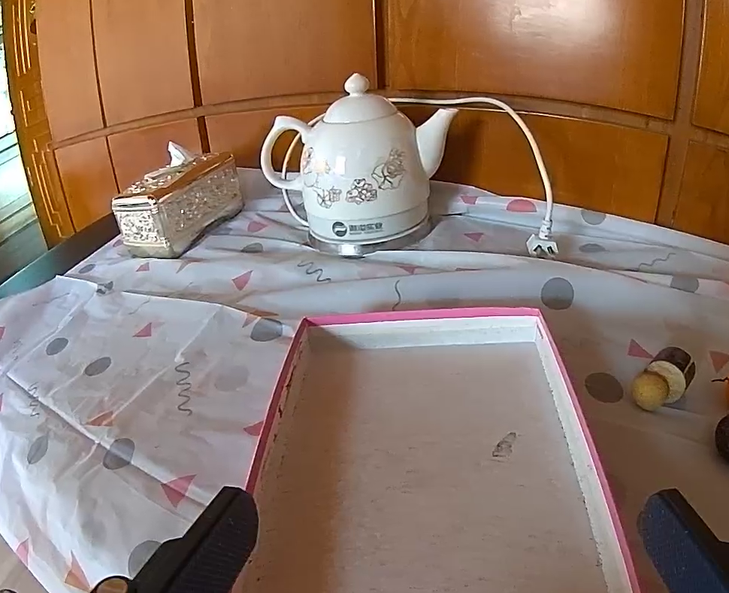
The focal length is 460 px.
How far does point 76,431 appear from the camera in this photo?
0.323m

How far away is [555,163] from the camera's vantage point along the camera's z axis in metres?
0.520

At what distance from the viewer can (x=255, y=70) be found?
0.676 m

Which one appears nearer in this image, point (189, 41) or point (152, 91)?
point (189, 41)

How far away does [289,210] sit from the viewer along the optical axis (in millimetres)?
648

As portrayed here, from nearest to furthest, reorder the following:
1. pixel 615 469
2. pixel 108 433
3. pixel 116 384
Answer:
1. pixel 615 469
2. pixel 108 433
3. pixel 116 384

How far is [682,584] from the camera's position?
6.3 cm

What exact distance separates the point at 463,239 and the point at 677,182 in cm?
27.4

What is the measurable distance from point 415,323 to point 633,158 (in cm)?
35.1

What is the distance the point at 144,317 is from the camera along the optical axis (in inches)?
18.37

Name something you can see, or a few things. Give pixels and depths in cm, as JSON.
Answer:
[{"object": "bare pink tray", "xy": [440, 545], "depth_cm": 21.2}]

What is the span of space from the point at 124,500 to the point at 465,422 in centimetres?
23.9

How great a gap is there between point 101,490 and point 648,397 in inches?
15.39

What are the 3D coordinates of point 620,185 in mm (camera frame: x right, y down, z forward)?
(302, -144, 488)

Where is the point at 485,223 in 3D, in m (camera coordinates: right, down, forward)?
(0.148, -0.093, 0.558)

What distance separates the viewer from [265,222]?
2.083 feet

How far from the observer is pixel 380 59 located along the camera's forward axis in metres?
0.575

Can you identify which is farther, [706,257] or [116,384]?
[706,257]
